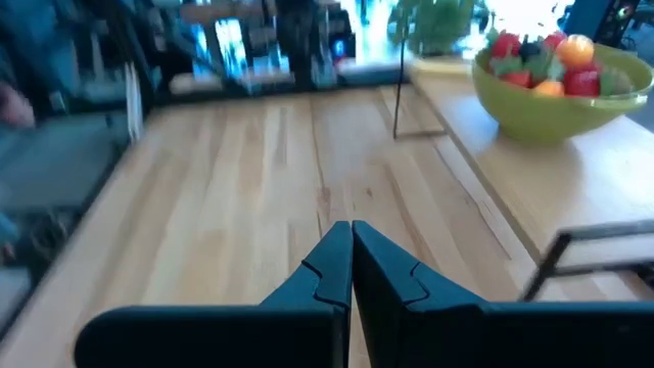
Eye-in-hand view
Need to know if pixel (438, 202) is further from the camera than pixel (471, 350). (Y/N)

Y

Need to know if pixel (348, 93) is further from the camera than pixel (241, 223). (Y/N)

Y

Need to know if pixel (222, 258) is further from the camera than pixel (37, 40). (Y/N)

N

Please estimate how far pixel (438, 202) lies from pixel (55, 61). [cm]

Roughly 86.6 cm

